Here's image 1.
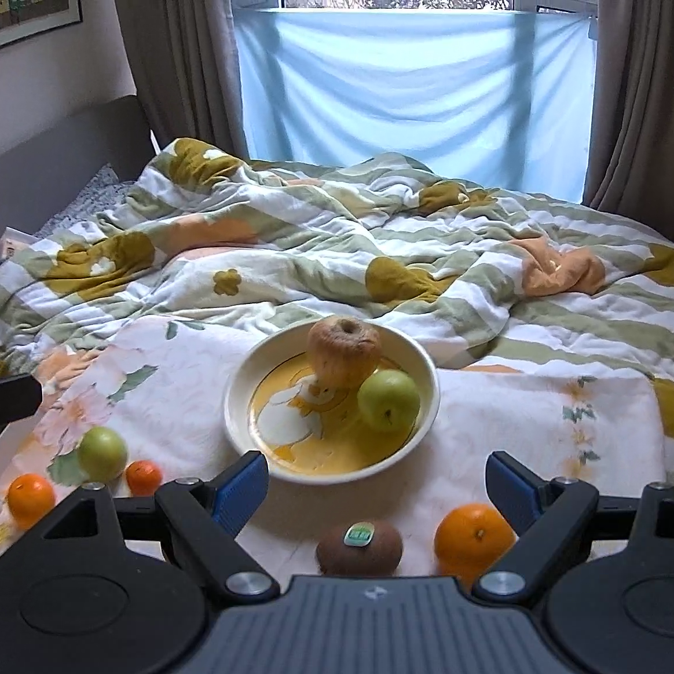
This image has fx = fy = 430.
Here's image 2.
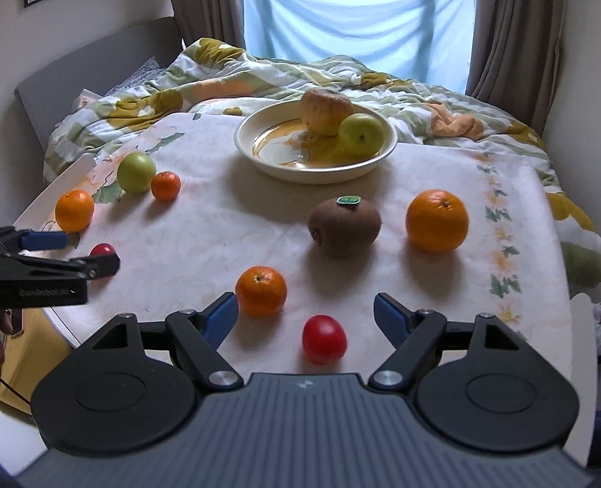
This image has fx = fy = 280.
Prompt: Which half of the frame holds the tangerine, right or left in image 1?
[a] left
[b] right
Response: b

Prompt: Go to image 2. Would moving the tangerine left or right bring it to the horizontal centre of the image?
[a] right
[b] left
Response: a

